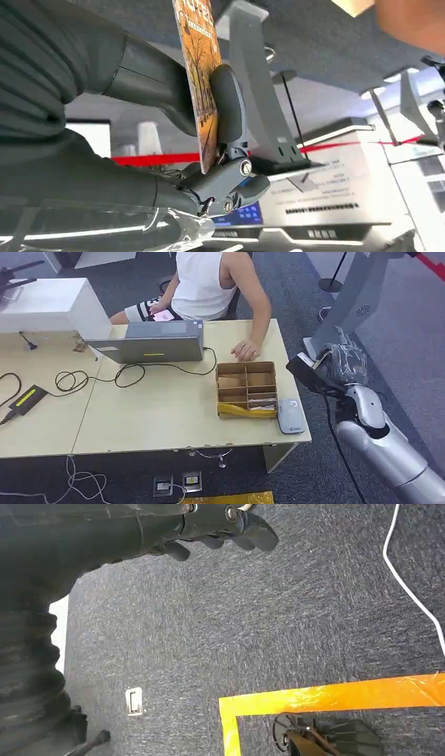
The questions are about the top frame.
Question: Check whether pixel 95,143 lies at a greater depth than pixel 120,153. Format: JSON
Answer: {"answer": false}

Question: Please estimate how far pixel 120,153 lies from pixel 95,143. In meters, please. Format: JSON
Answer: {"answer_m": 1.13}

